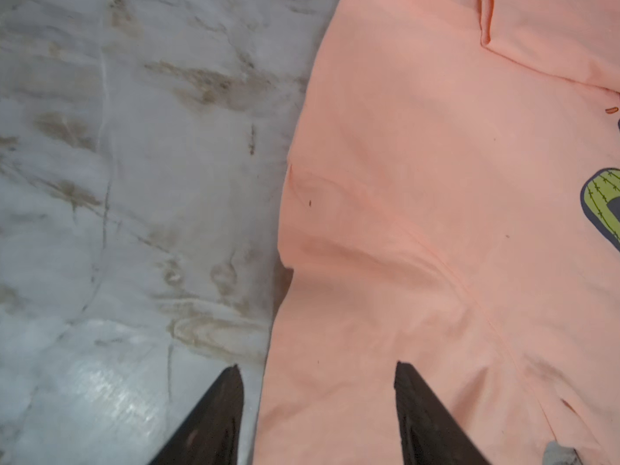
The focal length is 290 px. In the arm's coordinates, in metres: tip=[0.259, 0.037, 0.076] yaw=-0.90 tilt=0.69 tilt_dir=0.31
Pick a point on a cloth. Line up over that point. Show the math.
Cloth: pixel (504, 245)
Where the gripper would land: (281, 339)
Offset right in the picture ~ 0.157 m
Offset up in the picture ~ 0.049 m
Picture right, in the arm's axes = (cos(yaw), sin(yaw)) = (cos(-0.90), sin(-0.90)) = (0.622, -0.783)
Picture up, in the arm's axes = (-sin(yaw), cos(yaw)) = (0.783, 0.622)
Move = offset right * picture right + offset up * picture up = 0.157 * (0.622, -0.783) + 0.049 * (0.783, 0.622) = (0.136, -0.092) m
New position = tip + move = (0.259, 0.037) + (0.136, -0.092) = (0.395, -0.055) m
Distance to move = sqrt(0.136**2 + (-0.092)**2) = 0.164 m
Lined up before the move (within 0.02 m)? 0.164 >= 0.02, so no
